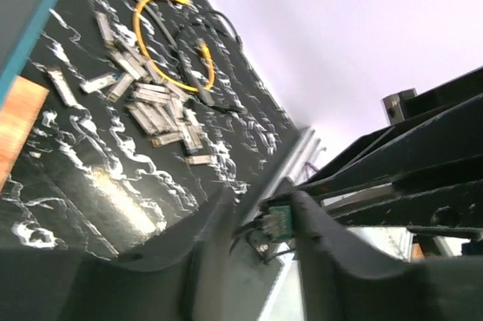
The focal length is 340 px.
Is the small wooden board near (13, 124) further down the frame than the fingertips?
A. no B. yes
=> A.
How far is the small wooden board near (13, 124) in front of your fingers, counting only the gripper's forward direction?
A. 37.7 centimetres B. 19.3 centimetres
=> B.
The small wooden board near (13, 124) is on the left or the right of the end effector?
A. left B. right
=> A.
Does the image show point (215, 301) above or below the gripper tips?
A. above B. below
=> B.
